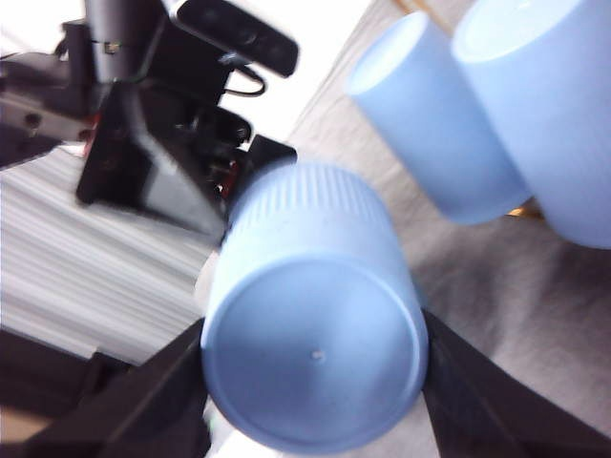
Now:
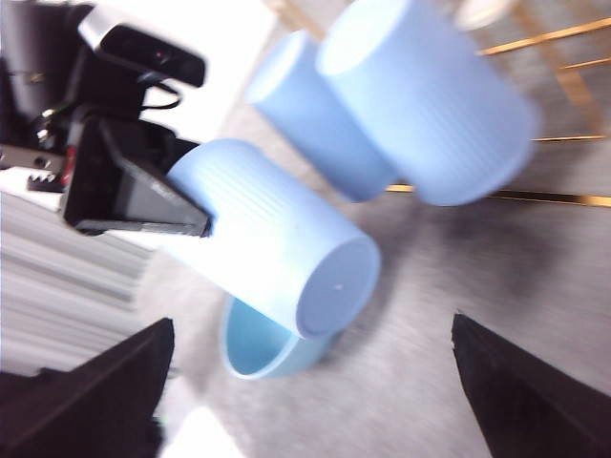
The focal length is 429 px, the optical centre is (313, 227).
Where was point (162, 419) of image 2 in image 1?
[210, 424]
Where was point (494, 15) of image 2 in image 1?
out of view
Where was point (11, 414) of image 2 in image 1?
on the gripper
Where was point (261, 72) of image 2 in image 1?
[364, 59]
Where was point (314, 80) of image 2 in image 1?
[434, 72]
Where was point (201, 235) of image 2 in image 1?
moved
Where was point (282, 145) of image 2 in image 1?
[364, 147]
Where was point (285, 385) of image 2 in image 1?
hidden
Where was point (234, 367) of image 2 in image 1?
hidden
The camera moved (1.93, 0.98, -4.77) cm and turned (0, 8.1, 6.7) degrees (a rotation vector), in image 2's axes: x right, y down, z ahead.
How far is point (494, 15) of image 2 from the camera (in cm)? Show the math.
In image 1: out of view, so can't triangulate
Estimated depth: about 15.0 cm
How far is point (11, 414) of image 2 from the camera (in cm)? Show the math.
In image 1: it moves with the camera, so can't triangulate
Estimated depth: about 7.5 cm
